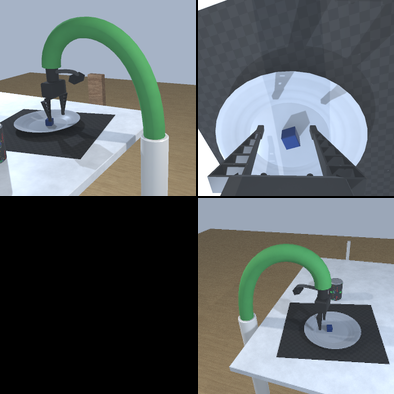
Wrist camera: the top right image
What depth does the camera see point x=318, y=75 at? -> 0.188 m
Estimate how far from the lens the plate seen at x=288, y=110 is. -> 0.203 m
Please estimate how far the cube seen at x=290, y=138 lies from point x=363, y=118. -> 0.114 m
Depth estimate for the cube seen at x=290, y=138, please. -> 0.193 m
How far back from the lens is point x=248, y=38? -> 0.164 m
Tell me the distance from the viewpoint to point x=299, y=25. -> 0.162 m
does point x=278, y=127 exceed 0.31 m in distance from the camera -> No
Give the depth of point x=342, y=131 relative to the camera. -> 0.214 m
